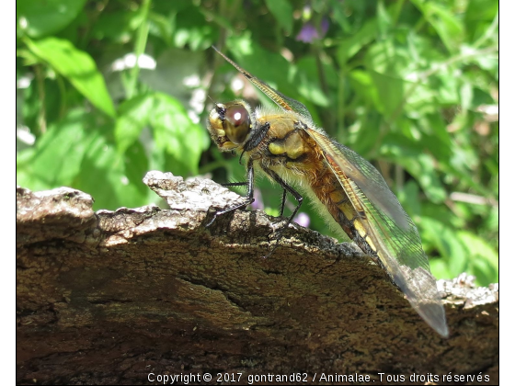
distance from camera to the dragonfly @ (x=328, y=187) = 4.7 inches
